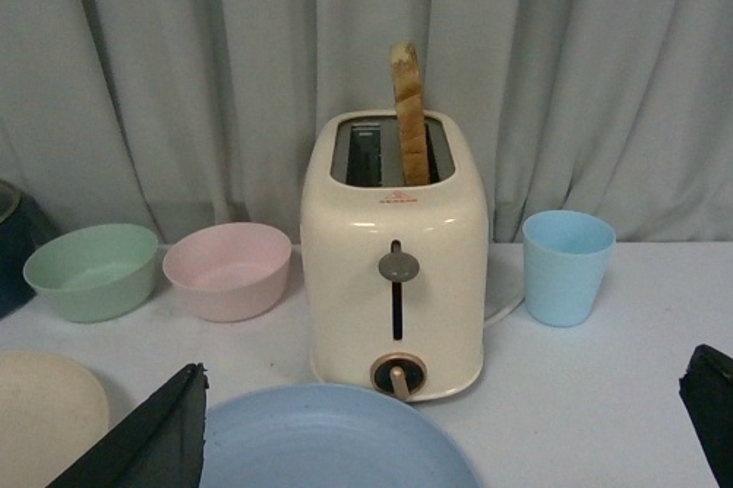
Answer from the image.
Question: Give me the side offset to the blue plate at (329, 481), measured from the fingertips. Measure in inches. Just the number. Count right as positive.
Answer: -1.5

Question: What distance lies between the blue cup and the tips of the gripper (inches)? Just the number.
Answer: 16.3

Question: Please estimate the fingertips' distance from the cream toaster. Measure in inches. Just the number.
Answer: 10.0

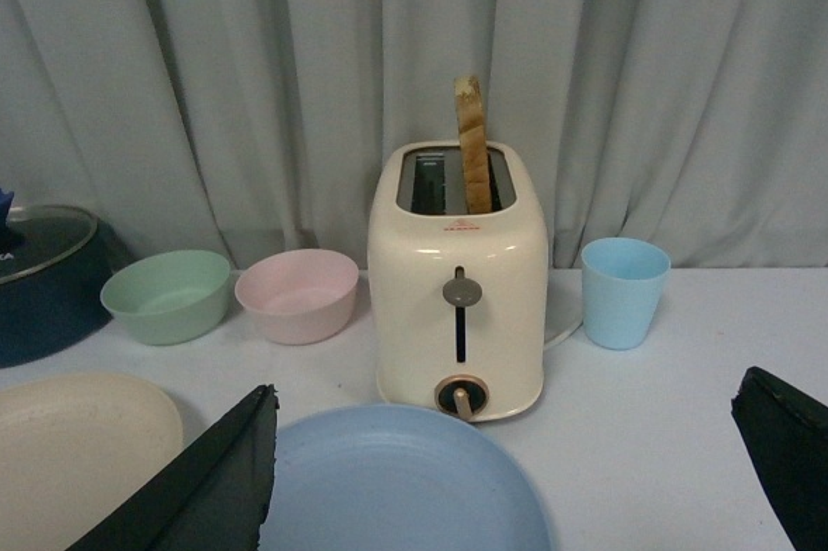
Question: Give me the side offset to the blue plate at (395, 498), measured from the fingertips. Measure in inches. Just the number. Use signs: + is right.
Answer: -1.4

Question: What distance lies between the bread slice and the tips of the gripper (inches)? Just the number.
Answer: 12.9

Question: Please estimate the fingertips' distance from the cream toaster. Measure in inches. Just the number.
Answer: 10.0

